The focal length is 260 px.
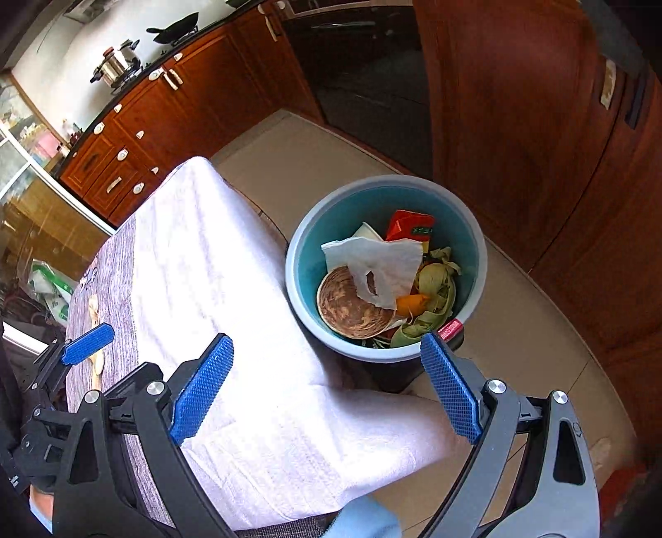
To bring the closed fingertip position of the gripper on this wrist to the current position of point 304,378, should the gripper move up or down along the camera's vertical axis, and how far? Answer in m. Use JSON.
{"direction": "down", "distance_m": 0.055}

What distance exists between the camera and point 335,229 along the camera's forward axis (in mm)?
364

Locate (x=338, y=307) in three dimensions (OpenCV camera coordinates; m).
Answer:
(0.015, 0.054, 0.337)

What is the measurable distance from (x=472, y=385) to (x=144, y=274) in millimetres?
419

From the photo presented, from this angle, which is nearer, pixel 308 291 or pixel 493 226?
pixel 308 291

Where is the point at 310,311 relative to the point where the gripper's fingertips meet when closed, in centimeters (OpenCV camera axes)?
(-1.9, 1.2, 14.8)

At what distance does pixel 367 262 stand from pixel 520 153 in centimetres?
35.9

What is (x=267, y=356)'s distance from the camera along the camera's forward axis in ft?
0.66

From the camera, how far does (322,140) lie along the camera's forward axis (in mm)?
1084

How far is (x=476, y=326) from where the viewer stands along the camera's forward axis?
564 millimetres

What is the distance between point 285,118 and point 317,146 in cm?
43.4

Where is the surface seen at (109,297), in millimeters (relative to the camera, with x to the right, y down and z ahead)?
(-391, 55, 332)

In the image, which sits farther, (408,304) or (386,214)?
(386,214)

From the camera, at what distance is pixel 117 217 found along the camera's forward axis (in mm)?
1124

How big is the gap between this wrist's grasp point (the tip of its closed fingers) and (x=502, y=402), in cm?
9.0

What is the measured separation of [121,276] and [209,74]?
1.18 metres

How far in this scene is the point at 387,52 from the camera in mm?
408

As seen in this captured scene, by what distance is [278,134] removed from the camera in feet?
4.06

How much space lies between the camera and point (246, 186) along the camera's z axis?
1113 mm

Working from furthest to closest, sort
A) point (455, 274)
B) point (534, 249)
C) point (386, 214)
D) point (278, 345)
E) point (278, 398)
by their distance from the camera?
point (534, 249)
point (386, 214)
point (455, 274)
point (278, 345)
point (278, 398)

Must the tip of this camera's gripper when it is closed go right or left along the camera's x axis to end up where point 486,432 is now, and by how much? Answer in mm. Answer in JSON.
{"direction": "right", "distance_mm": 43}

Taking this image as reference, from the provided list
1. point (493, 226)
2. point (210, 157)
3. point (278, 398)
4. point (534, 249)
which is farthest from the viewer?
point (210, 157)

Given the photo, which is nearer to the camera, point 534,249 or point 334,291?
point 334,291

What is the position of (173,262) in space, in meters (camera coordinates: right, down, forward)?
(-0.210, -0.006, 0.307)

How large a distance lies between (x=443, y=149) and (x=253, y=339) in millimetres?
581

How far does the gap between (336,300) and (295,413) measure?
18.3 centimetres

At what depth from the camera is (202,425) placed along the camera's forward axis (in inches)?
7.44
